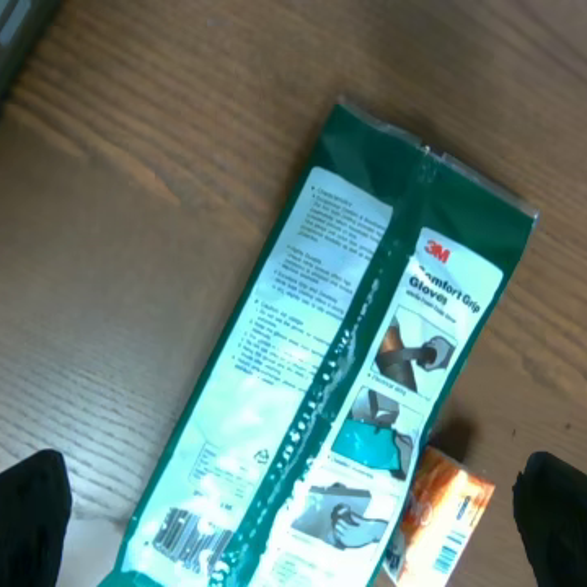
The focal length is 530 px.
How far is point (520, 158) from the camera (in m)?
0.35
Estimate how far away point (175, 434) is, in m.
0.28
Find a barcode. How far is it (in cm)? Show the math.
Pixel: (189, 540)
Endpoints: (162, 526), (219, 555)
Size in pixels = sqrt((219 - 162)^2 + (555 - 526)^2) = 64 px
True size: about 3.4 cm
Depth = focal length * true size / size in pixels = 530 * 3.4 / 64 = 28.2 cm
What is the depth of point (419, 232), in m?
0.29
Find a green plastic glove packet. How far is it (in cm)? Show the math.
Pixel: (269, 511)
Endpoints: (219, 342), (424, 441)
Size in pixels = sqrt((424 - 219)^2 + (441 - 342)^2) = 228 px
True size: about 12.8 cm
Depth = focal length * true size / size in pixels = 530 * 12.8 / 228 = 29.8 cm
